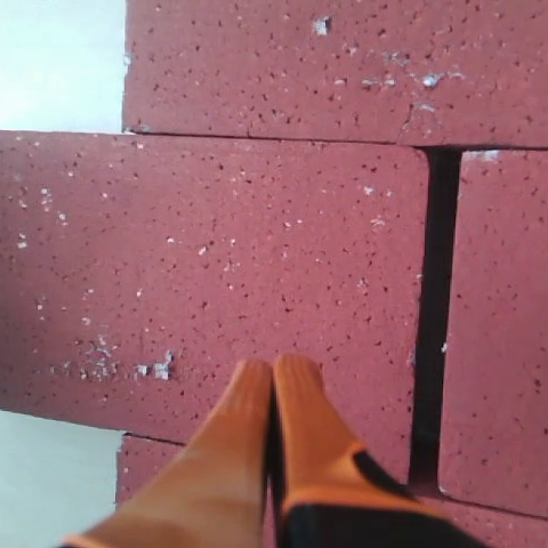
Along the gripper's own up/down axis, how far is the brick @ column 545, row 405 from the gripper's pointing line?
Around 4.0 cm down, I think.
